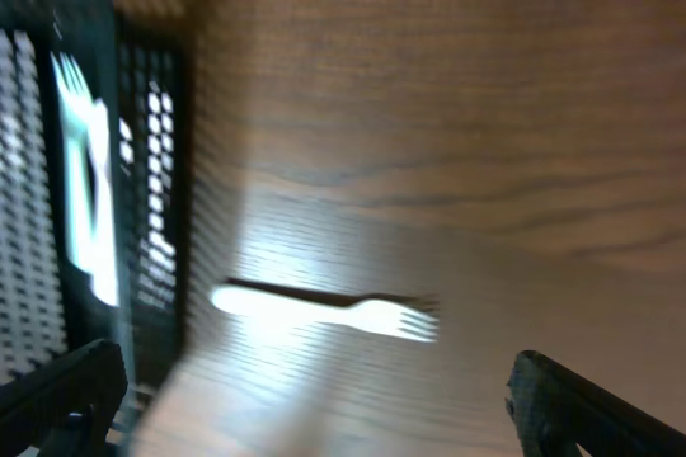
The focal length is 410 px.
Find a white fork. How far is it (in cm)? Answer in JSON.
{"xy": [375, 316], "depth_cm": 29.1}
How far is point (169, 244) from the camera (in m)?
0.284
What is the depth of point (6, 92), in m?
0.260
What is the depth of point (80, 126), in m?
0.296
